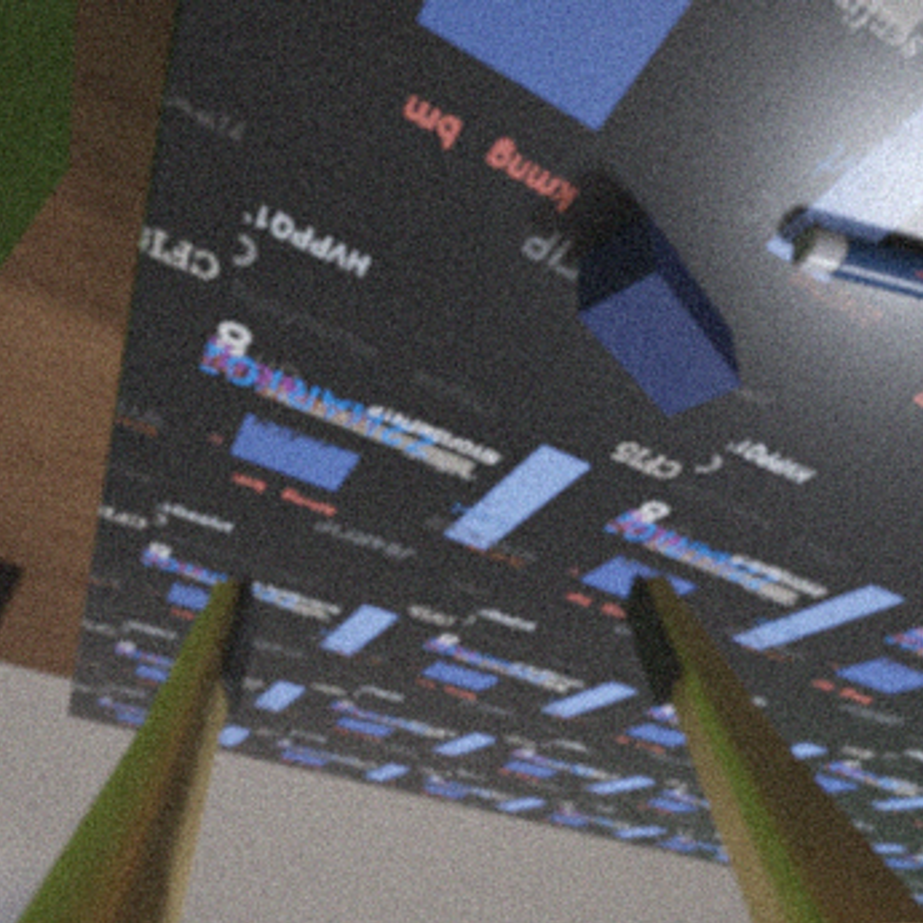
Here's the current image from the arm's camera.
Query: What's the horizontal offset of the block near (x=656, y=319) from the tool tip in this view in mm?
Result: 68 millimetres right
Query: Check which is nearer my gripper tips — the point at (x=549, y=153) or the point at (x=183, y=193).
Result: the point at (x=549, y=153)
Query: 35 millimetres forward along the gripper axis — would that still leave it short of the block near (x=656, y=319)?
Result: yes
